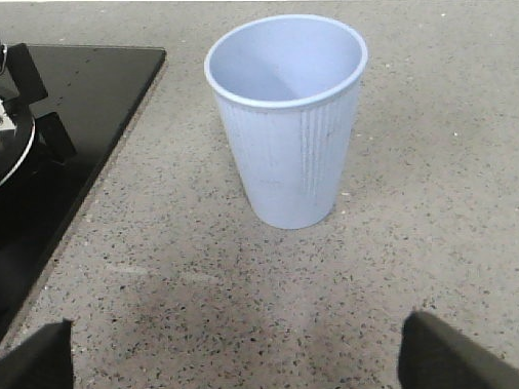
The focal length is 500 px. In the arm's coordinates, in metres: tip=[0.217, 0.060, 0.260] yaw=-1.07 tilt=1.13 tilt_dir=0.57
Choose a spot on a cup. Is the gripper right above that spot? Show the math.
Cup: pixel (283, 74)
Spot straight below the gripper: below the picture
Gap right in the picture: about 0.023 m
Gap up in the picture: about 0.210 m
Picture right, in the arm's axes = (cos(yaw), sin(yaw)) = (cos(-1.07), sin(-1.07)) = (0.480, -0.877)
Picture up, in the arm's axes = (-sin(yaw), cos(yaw)) = (0.877, 0.480)
Move = gap right * picture right + gap up * picture up = 0.023 * (0.480, -0.877) + 0.210 * (0.877, 0.480) = (0.195, 0.081) m
Goal = tip + move = (0.217, 0.060) + (0.195, 0.081) = (0.412, 0.141) m
Distance to move = sqrt(0.195^2 + 0.081^2) = 0.211 m
Lined up (within 0.02 m)? 0.211 >= 0.02, so no
